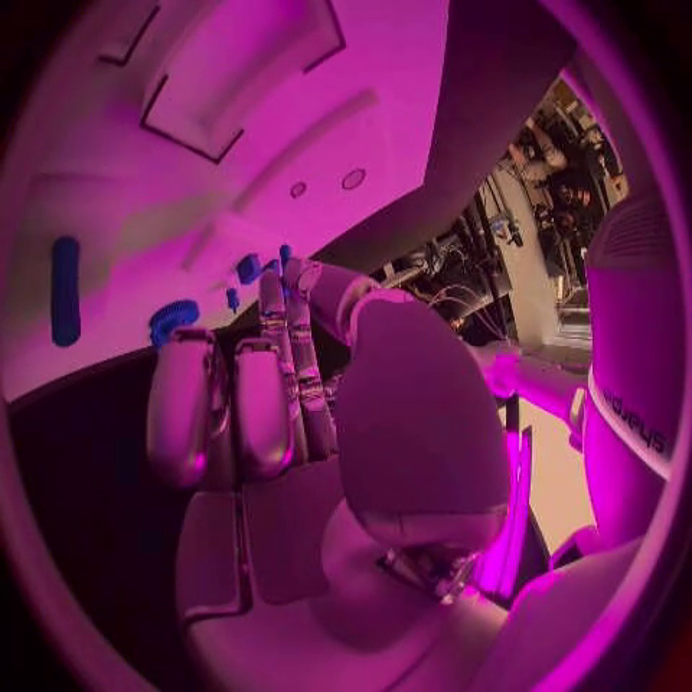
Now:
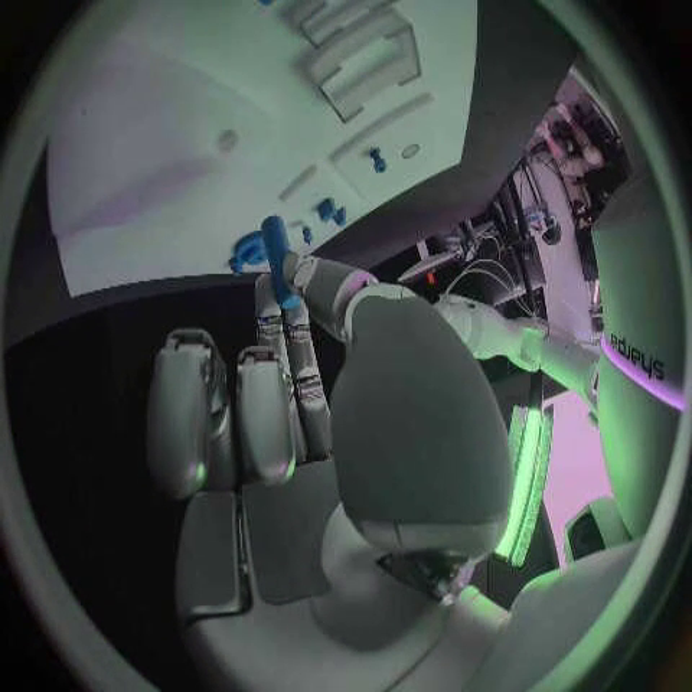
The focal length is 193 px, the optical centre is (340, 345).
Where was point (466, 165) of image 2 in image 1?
[430, 184]
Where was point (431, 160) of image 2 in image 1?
[385, 186]
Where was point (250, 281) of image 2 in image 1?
hidden
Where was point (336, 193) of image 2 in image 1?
[257, 247]
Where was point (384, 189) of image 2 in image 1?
[323, 229]
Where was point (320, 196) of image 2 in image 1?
[237, 255]
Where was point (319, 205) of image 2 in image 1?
[238, 263]
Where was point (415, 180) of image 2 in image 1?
[367, 211]
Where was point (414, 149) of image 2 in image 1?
[358, 176]
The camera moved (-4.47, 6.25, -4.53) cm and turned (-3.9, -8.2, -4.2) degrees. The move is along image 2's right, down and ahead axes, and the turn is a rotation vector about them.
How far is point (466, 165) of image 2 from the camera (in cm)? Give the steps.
Same point in image 1: (430, 184)
Lens distortion: too large to triangulate
Depth ≈ 23.5 cm
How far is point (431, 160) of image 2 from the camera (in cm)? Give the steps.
Same point in image 1: (385, 186)
Lens distortion: too large to triangulate
Depth ≈ 20.8 cm
